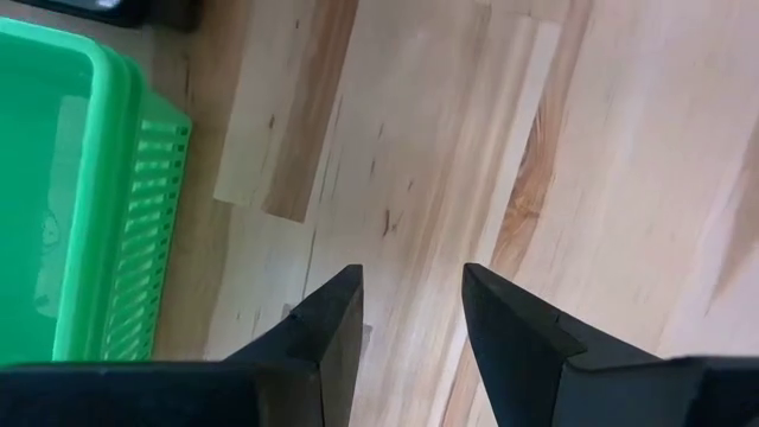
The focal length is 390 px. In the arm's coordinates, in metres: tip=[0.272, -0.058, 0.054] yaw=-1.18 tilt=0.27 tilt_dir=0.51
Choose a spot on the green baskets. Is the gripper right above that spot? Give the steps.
Green baskets: pixel (84, 214)
Spot straight below the gripper: (410, 245)
Offset right in the picture: about -0.098 m
Offset up in the picture: about 0.020 m
Picture right, in the arm's axes = (cos(yaw), sin(yaw)) = (cos(-1.18), sin(-1.18)) = (0.381, -0.925)
Picture up, in the arm's axes = (-sin(yaw), cos(yaw)) = (0.925, 0.381)
Move = offset right * picture right + offset up * picture up = -0.098 * (0.381, -0.925) + 0.020 * (0.925, 0.381) = (-0.019, 0.098) m
Goal = tip + move = (0.272, -0.058) + (-0.019, 0.098) = (0.253, 0.040) m
Length of the move = sqrt((-0.019)^2 + 0.098^2) = 0.100 m
Lined up (within 0.02 m)? 0.100 >= 0.02, so no
